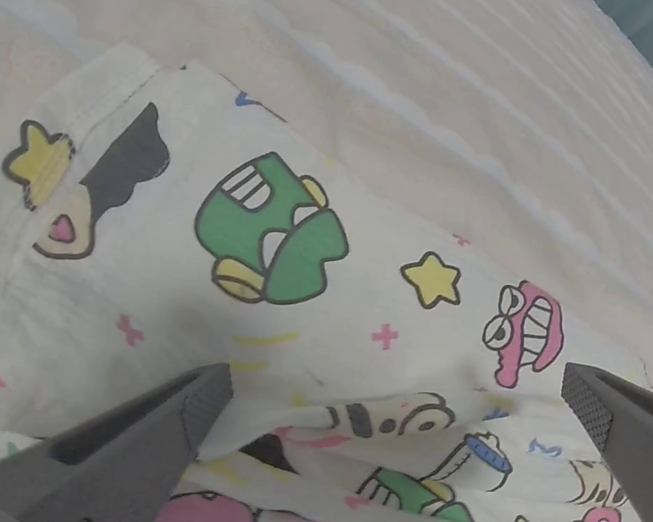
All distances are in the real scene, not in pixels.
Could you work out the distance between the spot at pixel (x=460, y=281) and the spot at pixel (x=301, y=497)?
9.4 cm.

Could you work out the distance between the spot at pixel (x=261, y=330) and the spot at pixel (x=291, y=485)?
4.5 cm.

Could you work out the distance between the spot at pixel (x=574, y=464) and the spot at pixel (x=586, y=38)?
62.9 cm.

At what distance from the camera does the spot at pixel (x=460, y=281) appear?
13.8 cm.

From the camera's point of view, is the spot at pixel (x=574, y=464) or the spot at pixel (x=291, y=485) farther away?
The spot at pixel (x=574, y=464).

